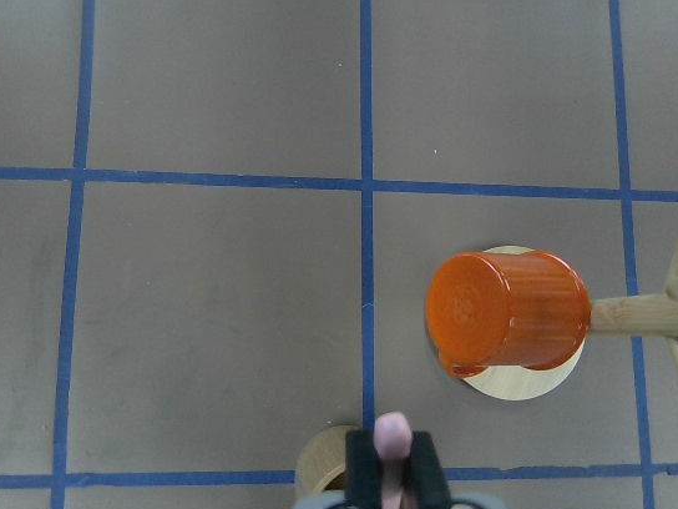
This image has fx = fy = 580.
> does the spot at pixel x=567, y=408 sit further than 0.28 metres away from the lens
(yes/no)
Yes
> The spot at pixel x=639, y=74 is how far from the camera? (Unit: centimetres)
It's roughly 53.0 centimetres from the lens.
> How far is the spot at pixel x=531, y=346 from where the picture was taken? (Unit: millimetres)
322 millimetres, roughly.
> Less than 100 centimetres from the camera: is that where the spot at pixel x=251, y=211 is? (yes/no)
Yes
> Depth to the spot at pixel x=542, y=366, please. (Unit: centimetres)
Close to 35.0 centimetres.
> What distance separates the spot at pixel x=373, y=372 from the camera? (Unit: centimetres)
Depth: 47.2 centimetres.
